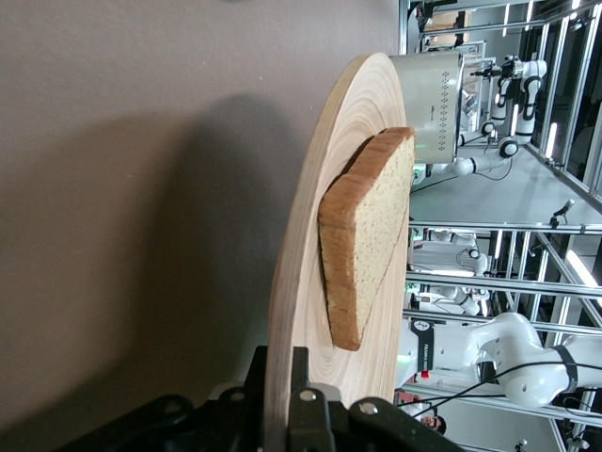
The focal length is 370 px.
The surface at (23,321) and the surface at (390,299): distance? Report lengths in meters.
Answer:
roughly 0.269 m
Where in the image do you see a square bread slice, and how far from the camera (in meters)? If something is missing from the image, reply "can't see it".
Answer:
(362,245), 0.155 m
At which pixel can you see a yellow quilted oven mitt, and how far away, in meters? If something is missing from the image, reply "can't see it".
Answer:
can't see it
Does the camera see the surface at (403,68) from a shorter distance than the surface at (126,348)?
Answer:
no
